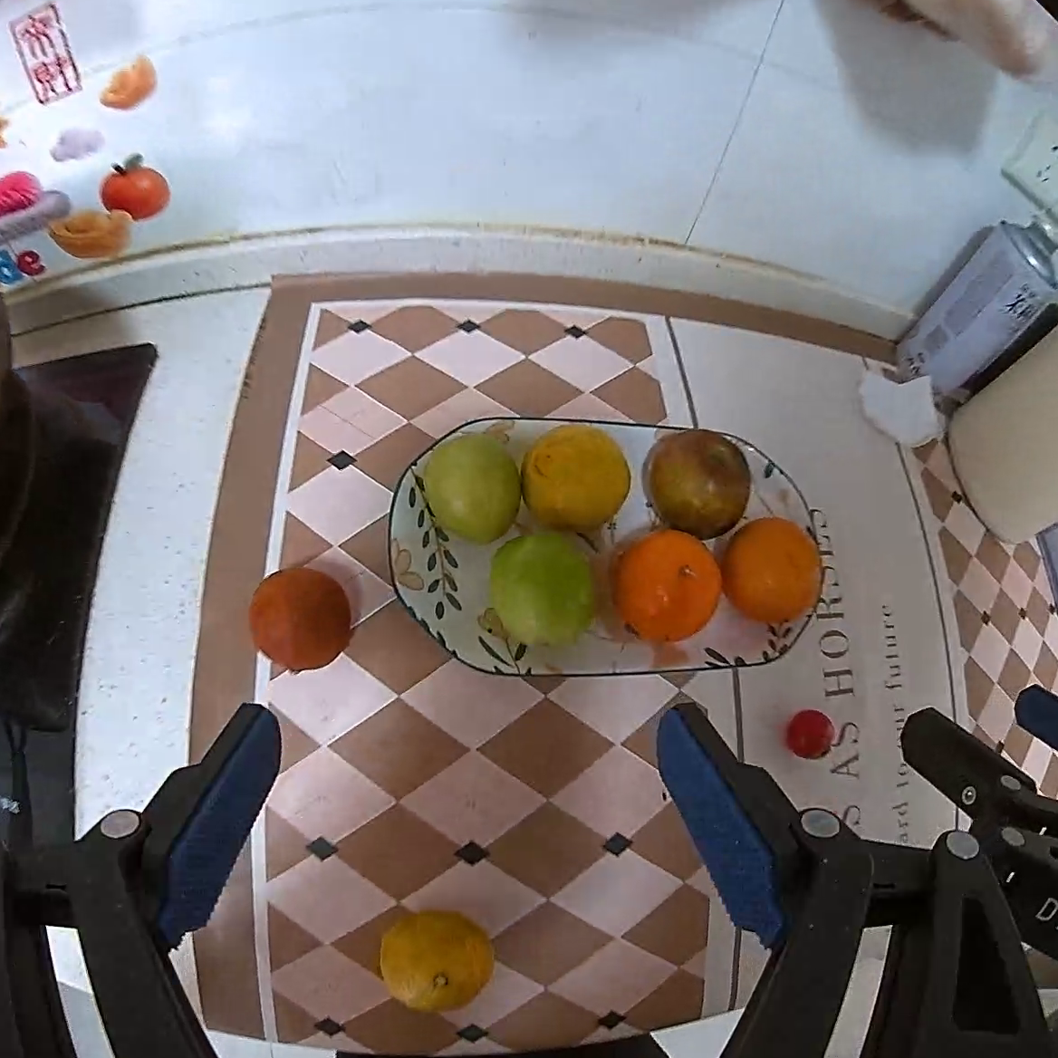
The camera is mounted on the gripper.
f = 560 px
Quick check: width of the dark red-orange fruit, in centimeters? 5.6 cm
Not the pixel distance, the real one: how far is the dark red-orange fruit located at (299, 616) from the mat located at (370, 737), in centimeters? 8.4 cm
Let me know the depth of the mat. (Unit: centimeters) 30.1 cm
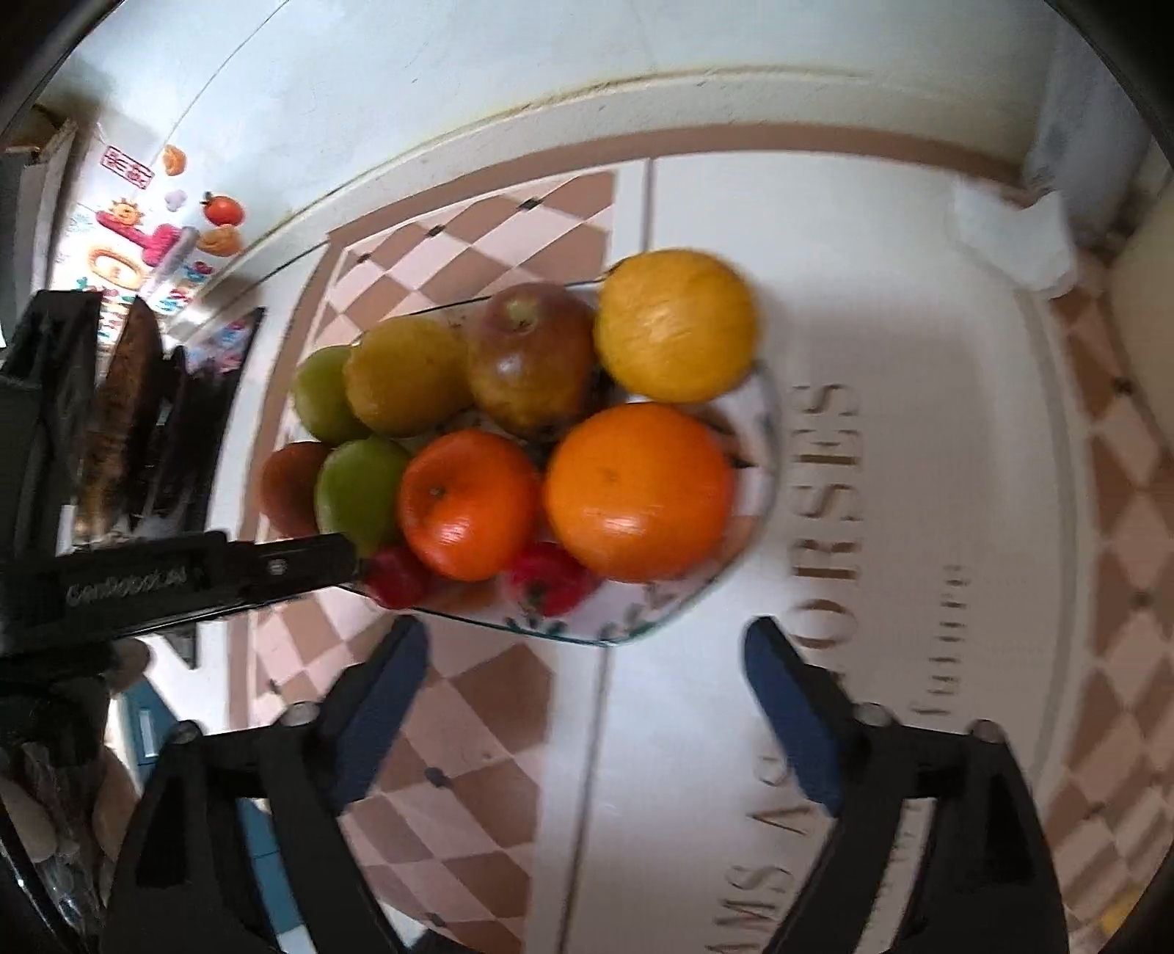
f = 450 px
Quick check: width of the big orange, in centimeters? 6.3 cm
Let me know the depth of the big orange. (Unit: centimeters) 14.0 cm
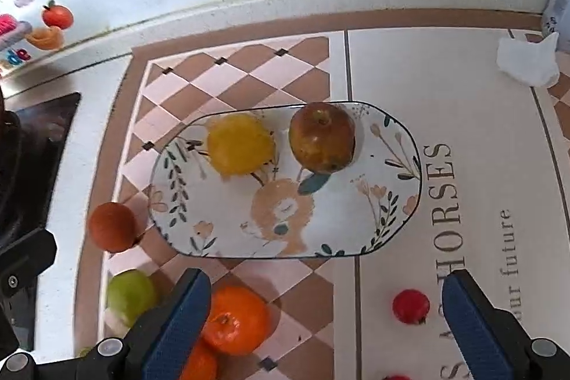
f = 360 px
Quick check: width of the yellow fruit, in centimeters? 6.6 cm
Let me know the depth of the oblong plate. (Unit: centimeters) 34.7 cm
